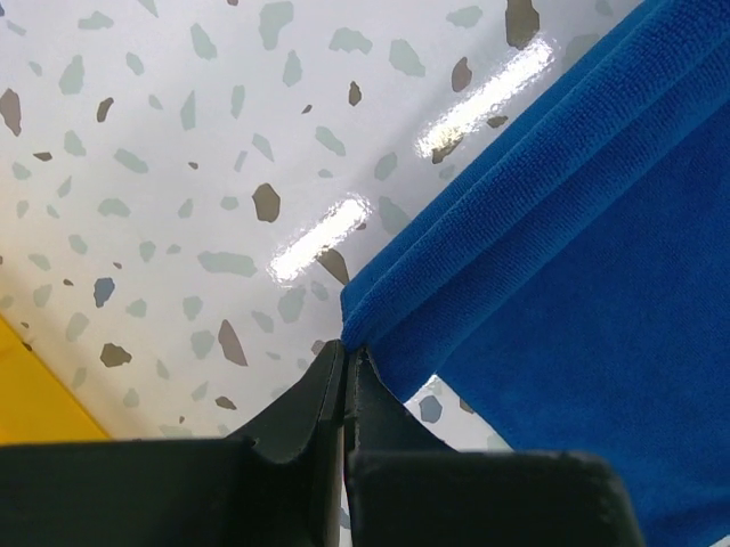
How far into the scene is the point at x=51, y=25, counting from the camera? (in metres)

0.217 metres

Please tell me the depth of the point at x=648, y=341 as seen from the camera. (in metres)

0.203 metres

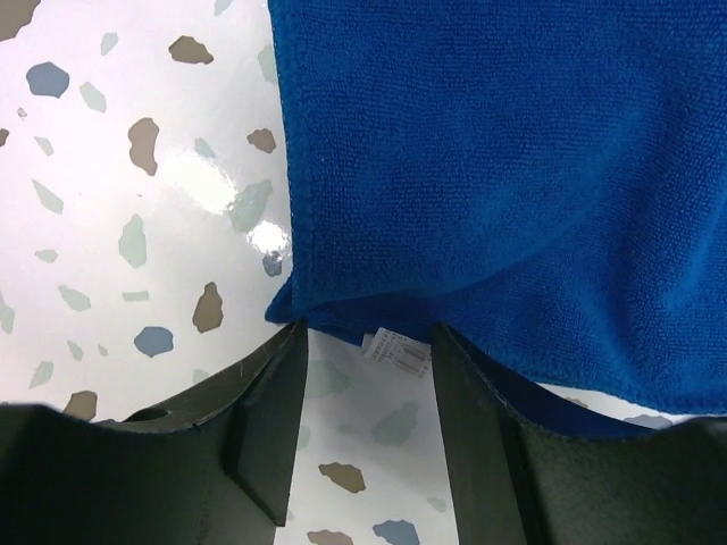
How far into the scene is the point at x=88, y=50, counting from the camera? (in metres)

0.154 metres

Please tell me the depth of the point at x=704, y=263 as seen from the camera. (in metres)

0.133 metres

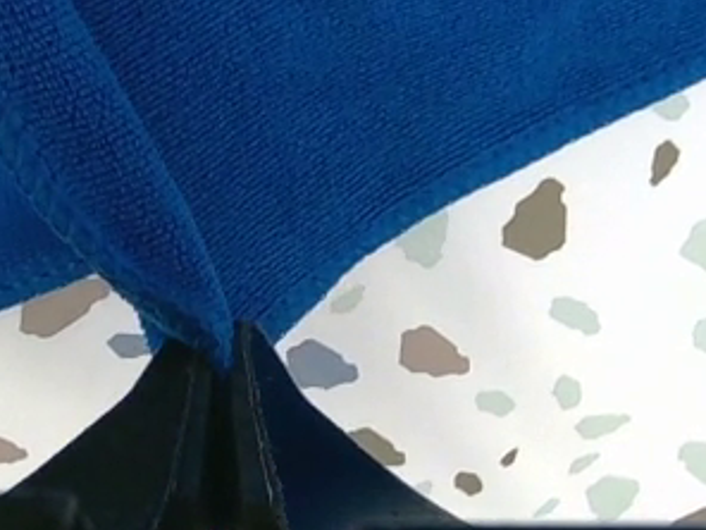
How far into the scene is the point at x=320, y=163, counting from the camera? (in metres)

0.173 metres

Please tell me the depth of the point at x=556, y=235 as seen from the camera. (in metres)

0.209 metres

